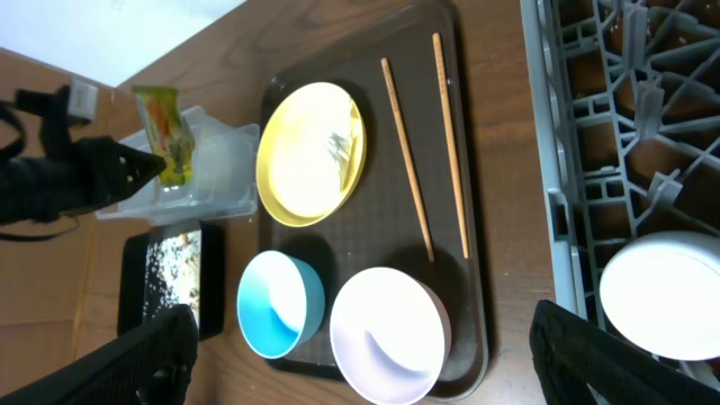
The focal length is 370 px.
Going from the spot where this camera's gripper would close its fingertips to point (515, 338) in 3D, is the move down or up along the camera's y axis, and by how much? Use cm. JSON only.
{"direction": "down", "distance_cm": 8.0}

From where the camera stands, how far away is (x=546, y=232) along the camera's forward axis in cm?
30.3

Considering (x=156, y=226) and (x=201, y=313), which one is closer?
(x=201, y=313)

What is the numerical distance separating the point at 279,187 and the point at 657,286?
1.361ft

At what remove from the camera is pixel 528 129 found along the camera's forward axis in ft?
1.059

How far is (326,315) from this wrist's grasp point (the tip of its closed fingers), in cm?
34.6

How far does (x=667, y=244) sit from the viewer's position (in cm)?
17.6

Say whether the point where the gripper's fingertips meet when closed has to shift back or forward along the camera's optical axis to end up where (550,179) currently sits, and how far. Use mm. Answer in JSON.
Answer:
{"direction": "forward", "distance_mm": 122}

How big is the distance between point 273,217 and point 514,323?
30.5cm

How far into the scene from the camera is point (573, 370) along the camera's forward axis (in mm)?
83

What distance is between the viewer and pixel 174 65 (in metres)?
0.767

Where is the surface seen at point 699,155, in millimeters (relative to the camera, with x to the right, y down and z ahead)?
(227, -30, 240)

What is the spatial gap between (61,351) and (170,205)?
0.675 metres

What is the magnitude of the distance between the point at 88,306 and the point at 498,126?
976 mm

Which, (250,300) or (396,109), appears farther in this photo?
(250,300)

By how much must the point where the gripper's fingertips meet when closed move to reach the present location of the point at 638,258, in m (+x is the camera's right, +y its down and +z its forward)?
(0.141, -0.006, 0.086)

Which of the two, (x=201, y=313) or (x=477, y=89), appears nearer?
(x=477, y=89)

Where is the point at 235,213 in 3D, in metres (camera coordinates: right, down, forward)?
(-0.182, 0.019, 0.550)

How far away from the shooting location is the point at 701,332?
16.6 centimetres

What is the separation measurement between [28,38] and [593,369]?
1.087 meters

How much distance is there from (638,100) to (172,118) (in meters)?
0.447

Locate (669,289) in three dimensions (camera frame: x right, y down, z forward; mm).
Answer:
(150, 43, 173)

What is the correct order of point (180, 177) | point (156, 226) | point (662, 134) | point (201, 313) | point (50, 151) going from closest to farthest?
point (662, 134), point (50, 151), point (180, 177), point (201, 313), point (156, 226)

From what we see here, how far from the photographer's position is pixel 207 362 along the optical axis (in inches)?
21.60

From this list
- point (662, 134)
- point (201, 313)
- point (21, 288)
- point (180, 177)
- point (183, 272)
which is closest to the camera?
point (662, 134)

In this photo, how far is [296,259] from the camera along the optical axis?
43.7 centimetres

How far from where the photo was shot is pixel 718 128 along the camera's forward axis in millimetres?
241
